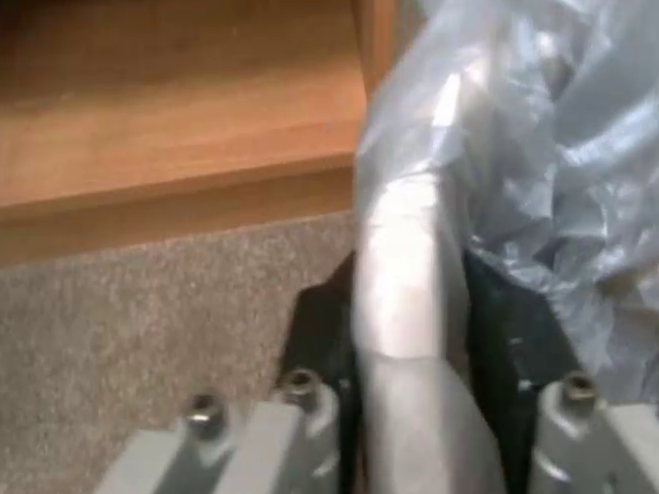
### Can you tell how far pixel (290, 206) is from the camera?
41.0cm

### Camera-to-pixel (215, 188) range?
38.8cm

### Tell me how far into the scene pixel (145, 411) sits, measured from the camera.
36.5cm

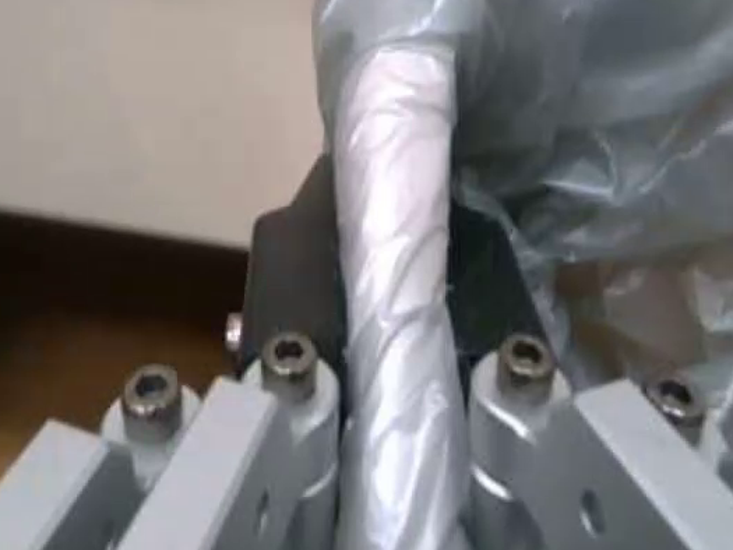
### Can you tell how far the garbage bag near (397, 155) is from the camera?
11.1cm

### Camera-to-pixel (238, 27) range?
26.2cm

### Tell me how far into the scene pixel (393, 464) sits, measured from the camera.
9.9cm

